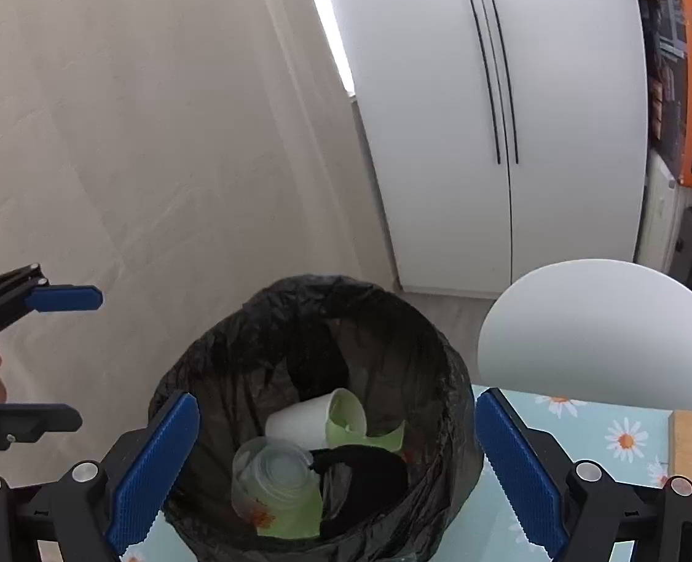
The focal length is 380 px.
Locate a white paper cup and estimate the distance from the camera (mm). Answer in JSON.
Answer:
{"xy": [308, 415], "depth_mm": 354}

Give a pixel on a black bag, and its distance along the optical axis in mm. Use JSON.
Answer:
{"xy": [308, 326], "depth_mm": 344}

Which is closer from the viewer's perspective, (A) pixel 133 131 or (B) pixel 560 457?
(B) pixel 560 457

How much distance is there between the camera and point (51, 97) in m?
0.40

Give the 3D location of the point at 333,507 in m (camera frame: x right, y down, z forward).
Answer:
(-0.008, 0.169, 0.247)

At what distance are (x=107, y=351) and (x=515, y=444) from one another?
2.133 feet

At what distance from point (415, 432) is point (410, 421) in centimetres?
1.2

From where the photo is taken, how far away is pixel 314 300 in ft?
1.09

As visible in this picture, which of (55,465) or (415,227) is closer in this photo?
(55,465)

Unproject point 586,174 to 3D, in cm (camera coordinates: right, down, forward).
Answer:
(79.1, -35.4, 102.6)

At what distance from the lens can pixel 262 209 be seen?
87.4 cm

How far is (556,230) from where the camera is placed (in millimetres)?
1205

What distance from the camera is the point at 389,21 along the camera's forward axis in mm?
997

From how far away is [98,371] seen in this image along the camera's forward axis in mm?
528

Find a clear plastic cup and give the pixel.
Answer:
(275, 473)

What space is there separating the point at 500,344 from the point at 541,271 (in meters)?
0.12

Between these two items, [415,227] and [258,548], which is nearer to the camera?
[258,548]

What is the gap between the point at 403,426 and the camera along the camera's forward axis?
352mm

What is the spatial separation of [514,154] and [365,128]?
20.89 inches

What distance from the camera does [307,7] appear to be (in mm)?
928
